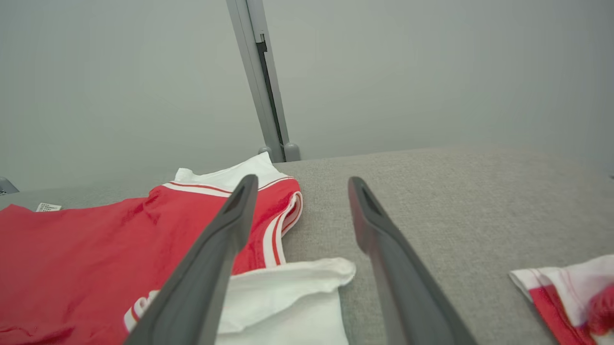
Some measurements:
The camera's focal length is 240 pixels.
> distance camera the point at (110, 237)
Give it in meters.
approx. 0.236 meters
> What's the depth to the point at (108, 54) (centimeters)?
approx. 50.3 centimeters
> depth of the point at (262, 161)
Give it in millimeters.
approx. 335 millimeters
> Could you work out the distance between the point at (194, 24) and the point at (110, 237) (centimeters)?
approx. 43.3 centimeters
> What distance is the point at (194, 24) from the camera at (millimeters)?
approx. 470 millimeters
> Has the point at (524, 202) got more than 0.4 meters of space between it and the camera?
no
